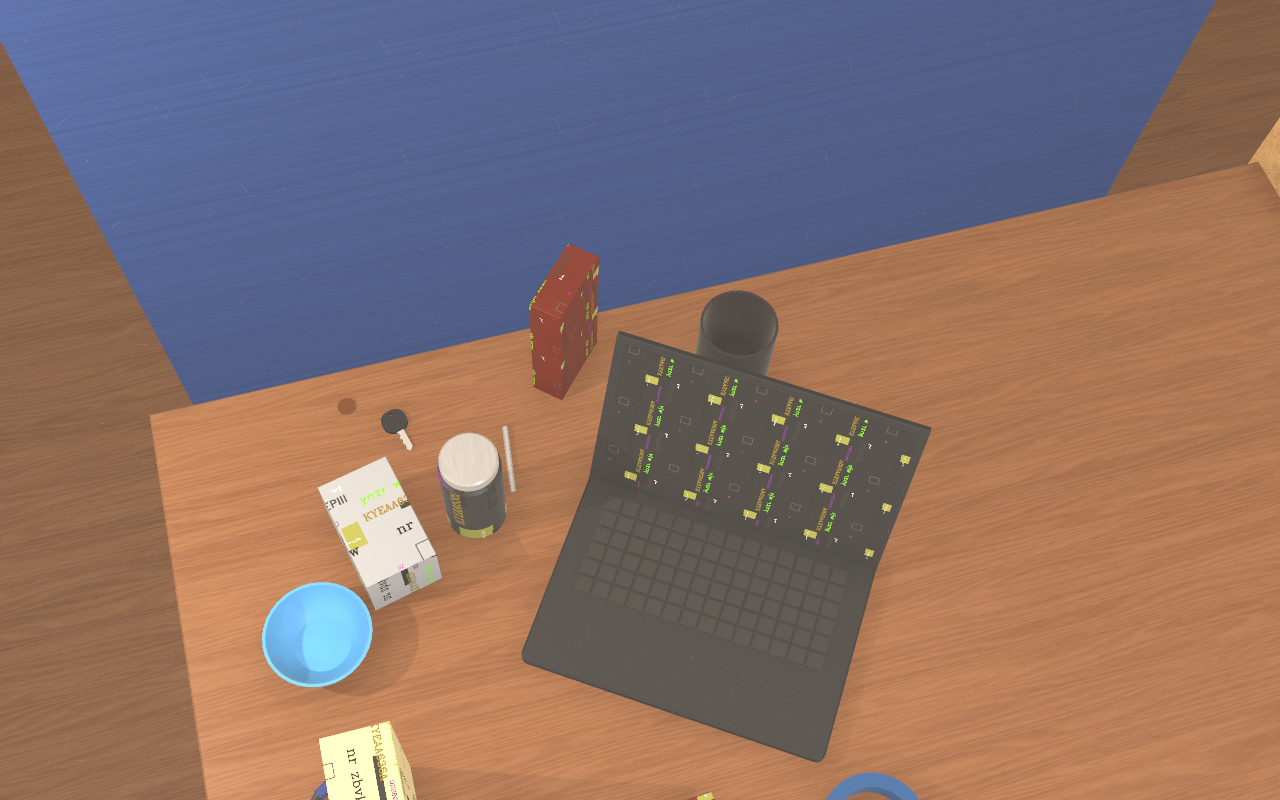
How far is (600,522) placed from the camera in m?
1.477

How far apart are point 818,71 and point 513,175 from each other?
38.5 cm

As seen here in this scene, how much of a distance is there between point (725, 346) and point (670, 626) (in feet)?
1.112

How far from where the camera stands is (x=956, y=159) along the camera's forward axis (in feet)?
6.378

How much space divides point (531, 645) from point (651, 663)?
122 mm

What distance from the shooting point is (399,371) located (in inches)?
61.62

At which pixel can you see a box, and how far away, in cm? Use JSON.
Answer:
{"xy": [564, 321], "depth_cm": 142.0}

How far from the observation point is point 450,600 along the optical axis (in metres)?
1.445

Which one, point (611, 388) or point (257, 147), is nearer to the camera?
point (611, 388)

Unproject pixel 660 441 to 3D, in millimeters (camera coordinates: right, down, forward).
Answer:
(21, 43, 1444)

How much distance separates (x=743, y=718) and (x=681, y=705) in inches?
2.45

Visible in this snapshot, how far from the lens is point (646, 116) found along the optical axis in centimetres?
166.2

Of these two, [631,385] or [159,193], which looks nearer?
[631,385]

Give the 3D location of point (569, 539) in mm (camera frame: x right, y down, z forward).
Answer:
(-73, 145, 1468)

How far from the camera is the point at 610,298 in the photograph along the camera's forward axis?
2.006 meters

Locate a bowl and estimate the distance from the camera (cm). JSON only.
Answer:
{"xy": [317, 634], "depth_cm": 141.9}

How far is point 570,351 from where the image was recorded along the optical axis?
1496mm

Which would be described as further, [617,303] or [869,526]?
[617,303]

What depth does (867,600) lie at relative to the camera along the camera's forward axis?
1452 mm
